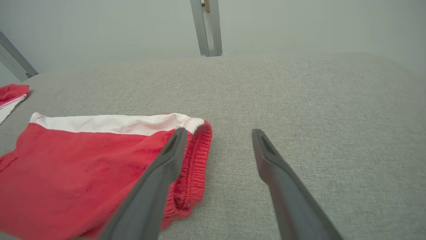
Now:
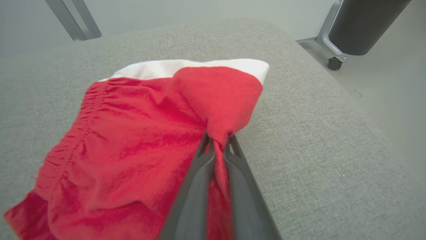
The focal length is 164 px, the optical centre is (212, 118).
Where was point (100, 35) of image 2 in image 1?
[221, 54]
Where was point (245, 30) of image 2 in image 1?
[372, 63]
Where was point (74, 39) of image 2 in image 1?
[201, 54]
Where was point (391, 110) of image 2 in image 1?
out of view
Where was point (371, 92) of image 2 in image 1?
out of view
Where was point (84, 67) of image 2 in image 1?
[243, 72]
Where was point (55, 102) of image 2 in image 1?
[231, 91]
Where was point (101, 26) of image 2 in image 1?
[224, 46]
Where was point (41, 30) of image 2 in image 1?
[181, 44]
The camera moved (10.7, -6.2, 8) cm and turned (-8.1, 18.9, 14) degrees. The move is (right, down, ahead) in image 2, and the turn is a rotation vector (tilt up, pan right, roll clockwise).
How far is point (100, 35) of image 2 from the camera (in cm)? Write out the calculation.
Same point in image 1: (221, 54)
Lens distortion: small
Corrected for the turn = (221, 54) rotated by (8.1, -18.9, -14) degrees = (143, 28)
Parallax in x = 143 − 100 = 43 px
Pixels from centre = 143 − 212 = -69 px
Depth = (focal length × move right − pixels from centre × move ahead) / parallax = (164 × 10.7 − (-69) × 8) / 43 = (1754.8 − (-552)) / 43 = 2306.8 / 43 = 53.6 cm
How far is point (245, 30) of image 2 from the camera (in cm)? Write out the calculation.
Same point in image 1: (372, 63)
Lens distortion: too large to triangulate
Estimated depth ≈ 29.5 cm
